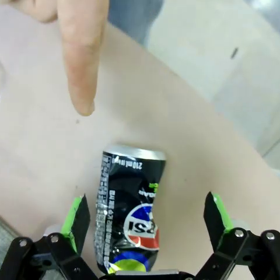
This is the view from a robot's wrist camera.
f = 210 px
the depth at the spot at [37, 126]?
190 mm
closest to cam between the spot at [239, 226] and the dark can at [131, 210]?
The spot at [239, 226]
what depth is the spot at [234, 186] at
201 mm
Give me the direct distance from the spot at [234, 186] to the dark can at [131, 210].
114 mm
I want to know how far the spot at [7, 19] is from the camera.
185 mm
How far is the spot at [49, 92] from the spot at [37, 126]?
34 mm
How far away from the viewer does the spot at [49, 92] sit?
190 mm
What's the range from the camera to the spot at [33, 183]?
190 mm
